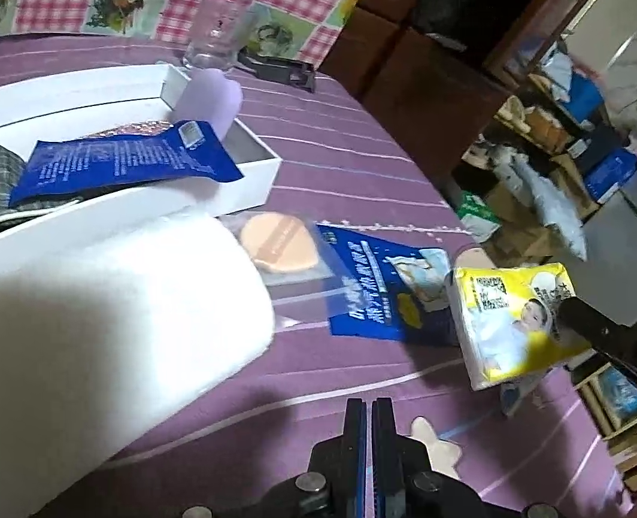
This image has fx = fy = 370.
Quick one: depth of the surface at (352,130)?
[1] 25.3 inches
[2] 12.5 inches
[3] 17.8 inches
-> 3
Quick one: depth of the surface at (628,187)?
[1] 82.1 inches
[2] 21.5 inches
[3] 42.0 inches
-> 3
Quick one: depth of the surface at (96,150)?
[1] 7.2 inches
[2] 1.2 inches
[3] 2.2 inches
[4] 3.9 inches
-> 1
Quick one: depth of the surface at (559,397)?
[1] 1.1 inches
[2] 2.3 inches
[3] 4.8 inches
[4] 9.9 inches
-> 4
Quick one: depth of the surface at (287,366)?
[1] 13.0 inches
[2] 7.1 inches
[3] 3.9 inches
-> 2
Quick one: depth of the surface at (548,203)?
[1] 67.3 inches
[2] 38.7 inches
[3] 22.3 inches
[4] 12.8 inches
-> 2
